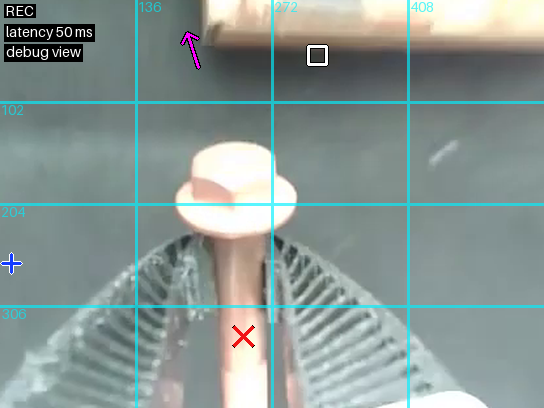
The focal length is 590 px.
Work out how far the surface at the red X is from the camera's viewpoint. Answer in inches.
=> The surface at the red X has a depth from the camera of 5.0 inches.
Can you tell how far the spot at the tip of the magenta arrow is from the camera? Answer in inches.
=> The z-distance from the camera to the spot at the tip of the magenta arrow is 7.9 inches.
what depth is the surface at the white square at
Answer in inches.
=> From where the picture was taken, the surface at the white square is about 8.1 inches away.
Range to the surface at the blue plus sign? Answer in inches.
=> The surface at the blue plus sign lies at roughly 8.1 inches from the camera.
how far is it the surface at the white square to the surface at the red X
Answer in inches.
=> The distance separating the surface at the white square and the surface at the red X is roughly 4.5 inches.
